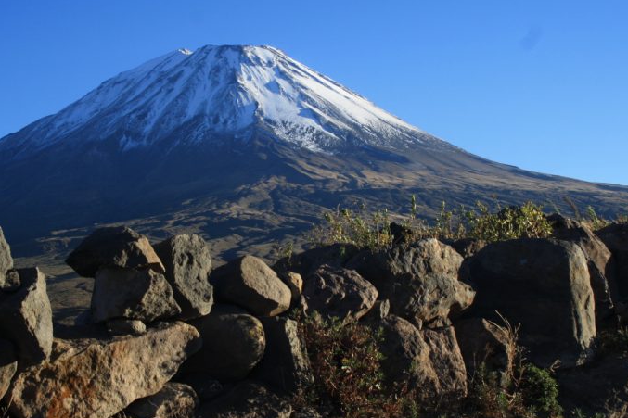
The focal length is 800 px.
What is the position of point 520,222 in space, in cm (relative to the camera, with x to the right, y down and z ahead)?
(210, 14, 824)

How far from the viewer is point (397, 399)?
18.3 ft

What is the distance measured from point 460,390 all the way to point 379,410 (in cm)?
89

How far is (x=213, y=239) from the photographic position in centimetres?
5952

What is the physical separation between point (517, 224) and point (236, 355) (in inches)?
162

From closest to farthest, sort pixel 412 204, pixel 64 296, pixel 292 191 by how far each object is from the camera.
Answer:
pixel 412 204 < pixel 64 296 < pixel 292 191

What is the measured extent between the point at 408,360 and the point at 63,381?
8.18 feet

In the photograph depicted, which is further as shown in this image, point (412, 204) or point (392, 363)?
point (412, 204)

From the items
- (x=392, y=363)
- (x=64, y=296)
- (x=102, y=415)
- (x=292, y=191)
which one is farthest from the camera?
(x=292, y=191)

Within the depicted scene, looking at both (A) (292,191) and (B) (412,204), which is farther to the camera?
(A) (292,191)

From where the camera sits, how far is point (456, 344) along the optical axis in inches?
246

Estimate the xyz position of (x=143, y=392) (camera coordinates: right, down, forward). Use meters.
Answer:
(-1.02, 1.09, 4.74)

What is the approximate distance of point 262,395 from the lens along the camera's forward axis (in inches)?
204

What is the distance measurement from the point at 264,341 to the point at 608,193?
76798 millimetres

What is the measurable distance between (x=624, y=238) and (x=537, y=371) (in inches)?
91.3

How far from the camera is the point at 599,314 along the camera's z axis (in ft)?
23.8

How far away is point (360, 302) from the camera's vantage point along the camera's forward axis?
592cm

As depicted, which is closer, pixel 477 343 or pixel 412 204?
pixel 477 343

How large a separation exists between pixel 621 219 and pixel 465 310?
154 inches

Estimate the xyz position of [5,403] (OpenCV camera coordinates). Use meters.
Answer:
(-1.65, 1.04, 4.22)

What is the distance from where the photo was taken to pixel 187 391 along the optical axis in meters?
4.95

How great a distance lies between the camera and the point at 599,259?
750 centimetres

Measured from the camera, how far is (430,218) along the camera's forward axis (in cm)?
5865
